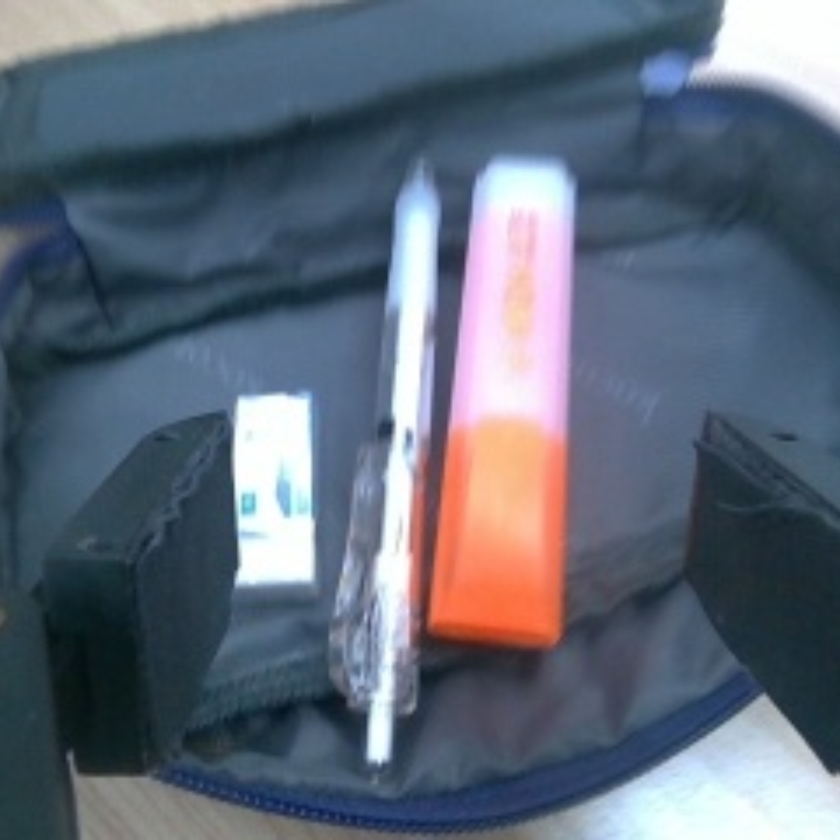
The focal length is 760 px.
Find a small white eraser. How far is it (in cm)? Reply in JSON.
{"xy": [278, 484], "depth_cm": 15.8}
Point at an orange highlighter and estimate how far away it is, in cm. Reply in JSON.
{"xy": [505, 400], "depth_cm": 15.4}
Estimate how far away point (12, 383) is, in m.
0.17
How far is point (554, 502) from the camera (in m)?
0.14
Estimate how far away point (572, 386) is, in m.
0.18
